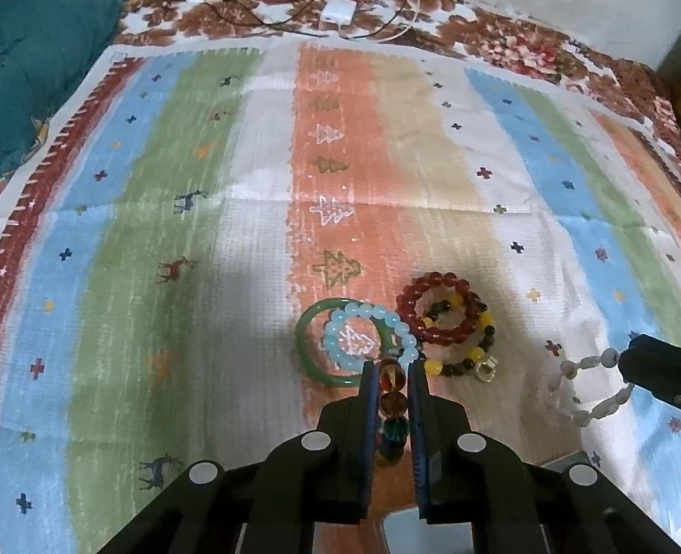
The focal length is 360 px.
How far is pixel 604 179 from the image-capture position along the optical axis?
0.47 meters

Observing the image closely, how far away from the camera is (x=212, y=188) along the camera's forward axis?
0.34 metres

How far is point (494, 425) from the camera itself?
244 millimetres

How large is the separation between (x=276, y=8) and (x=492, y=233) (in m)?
0.70

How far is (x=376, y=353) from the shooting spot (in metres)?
0.27

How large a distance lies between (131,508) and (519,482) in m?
0.24

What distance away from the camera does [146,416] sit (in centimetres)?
21.8

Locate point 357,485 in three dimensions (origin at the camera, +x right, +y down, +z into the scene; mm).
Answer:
(2, 41, 64)

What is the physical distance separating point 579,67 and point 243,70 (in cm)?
87.9

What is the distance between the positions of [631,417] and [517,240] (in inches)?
8.90

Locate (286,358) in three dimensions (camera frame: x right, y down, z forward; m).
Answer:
(-0.040, 0.059, 0.259)

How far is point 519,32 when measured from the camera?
0.73m

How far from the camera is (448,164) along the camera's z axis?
0.42 m

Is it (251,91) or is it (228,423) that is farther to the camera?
(251,91)

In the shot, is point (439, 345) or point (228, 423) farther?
point (439, 345)

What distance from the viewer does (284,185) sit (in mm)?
358

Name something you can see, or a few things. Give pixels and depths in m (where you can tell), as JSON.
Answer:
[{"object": "light blue bead bracelet", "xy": [367, 337]}, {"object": "green bangle", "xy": [305, 353]}, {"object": "dark red bead bracelet", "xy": [435, 309]}, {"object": "cloth", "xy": [209, 250], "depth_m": 0.304}, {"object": "multicoloured bead bracelet", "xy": [393, 396]}]

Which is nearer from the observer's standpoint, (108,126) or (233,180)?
(233,180)
